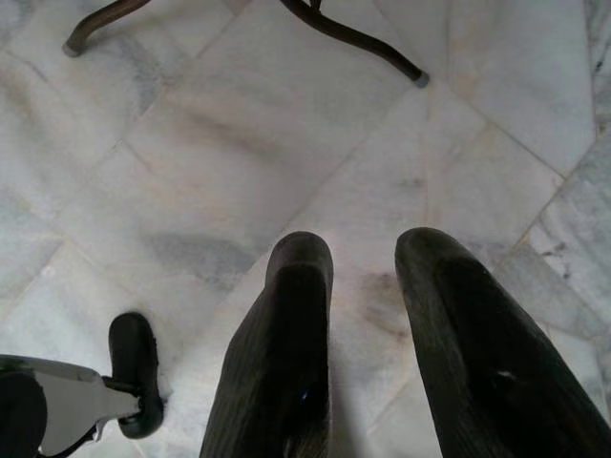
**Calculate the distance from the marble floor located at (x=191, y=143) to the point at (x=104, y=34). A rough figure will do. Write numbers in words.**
Twenty-six centimetres

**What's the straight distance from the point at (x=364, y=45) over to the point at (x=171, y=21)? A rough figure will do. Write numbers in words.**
Thirty-six centimetres

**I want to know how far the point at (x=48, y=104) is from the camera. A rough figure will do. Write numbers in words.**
Sixty-seven centimetres

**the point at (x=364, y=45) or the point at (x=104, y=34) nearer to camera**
The point at (x=364, y=45)

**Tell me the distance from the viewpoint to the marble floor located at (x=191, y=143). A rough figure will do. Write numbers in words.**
Sixty-six centimetres

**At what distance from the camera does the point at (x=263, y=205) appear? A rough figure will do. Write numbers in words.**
Sixty-five centimetres

